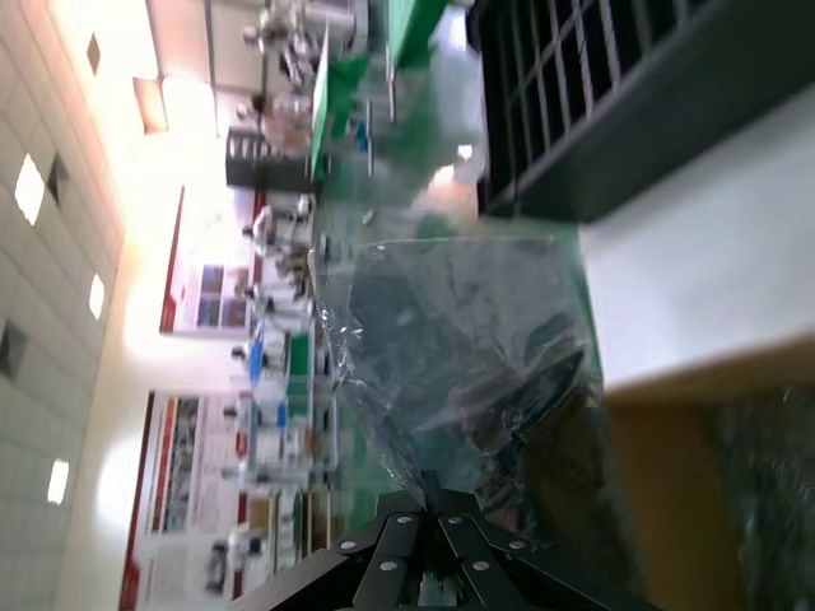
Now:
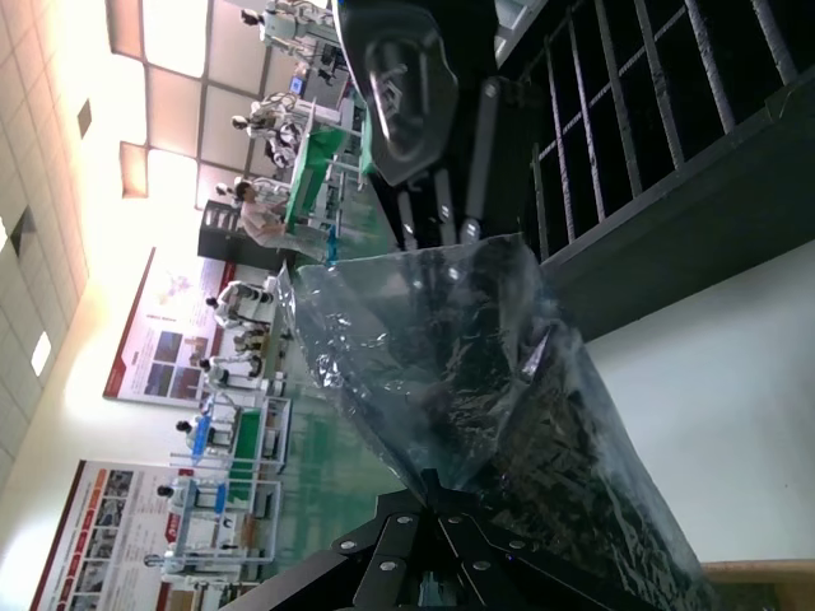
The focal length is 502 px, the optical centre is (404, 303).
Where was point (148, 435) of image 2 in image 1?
[207, 364]
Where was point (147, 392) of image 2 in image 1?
[199, 324]
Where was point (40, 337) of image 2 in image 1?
[92, 282]
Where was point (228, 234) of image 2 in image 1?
[254, 163]
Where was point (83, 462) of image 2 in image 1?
[152, 393]
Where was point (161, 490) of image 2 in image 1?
[226, 413]
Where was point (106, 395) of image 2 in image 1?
[162, 330]
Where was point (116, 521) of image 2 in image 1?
[191, 442]
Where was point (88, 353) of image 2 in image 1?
[139, 292]
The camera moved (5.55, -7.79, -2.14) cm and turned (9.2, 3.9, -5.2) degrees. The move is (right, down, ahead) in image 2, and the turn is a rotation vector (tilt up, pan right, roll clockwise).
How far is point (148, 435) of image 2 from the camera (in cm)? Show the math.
In image 1: (207, 364)
Lens distortion: small
Without the rotation = (207, 364) rotated by (-9.2, -3.9, 5.2) degrees = (151, 430)
Parallax in y = 430 - 435 = -5 px, too small to triangulate
Depth by eye ~ 685.1 cm
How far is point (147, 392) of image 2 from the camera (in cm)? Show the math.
In image 1: (199, 324)
Lens distortion: small
Without the rotation = (199, 324) rotated by (-9.2, -3.9, 5.2) degrees = (149, 386)
Parallax in y = 386 - 392 = -6 px, too small to triangulate
Depth by eye ~ 702.2 cm
